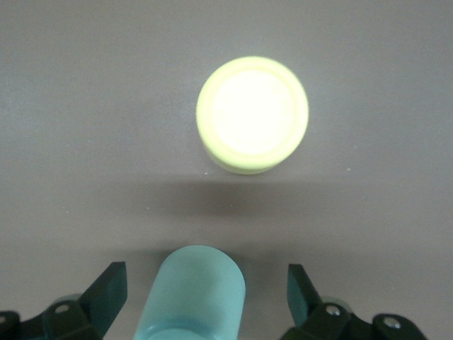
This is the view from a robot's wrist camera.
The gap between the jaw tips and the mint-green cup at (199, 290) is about 0.016 meters.
